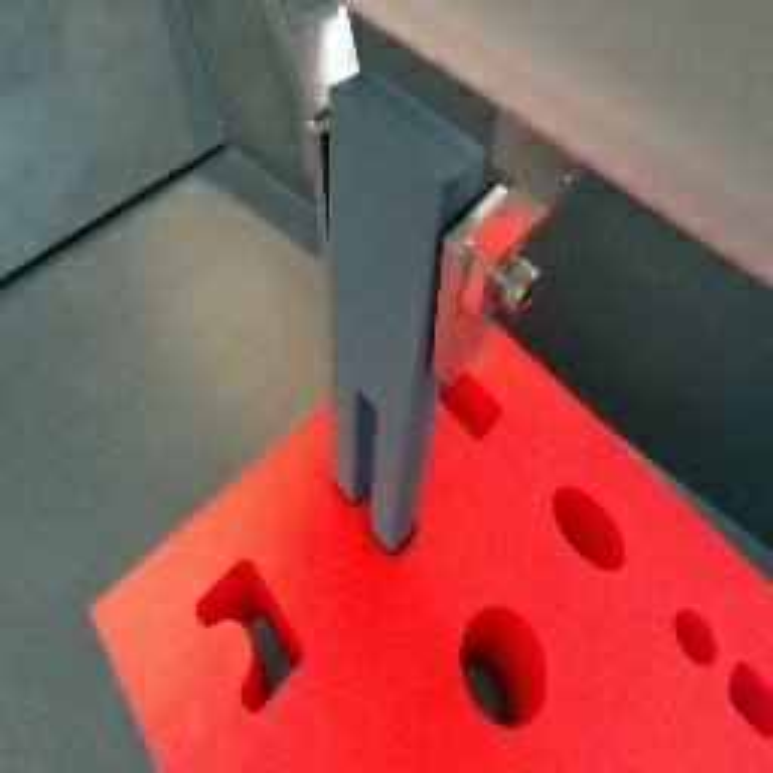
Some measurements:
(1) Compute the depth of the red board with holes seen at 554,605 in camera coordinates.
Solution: 20.3 cm
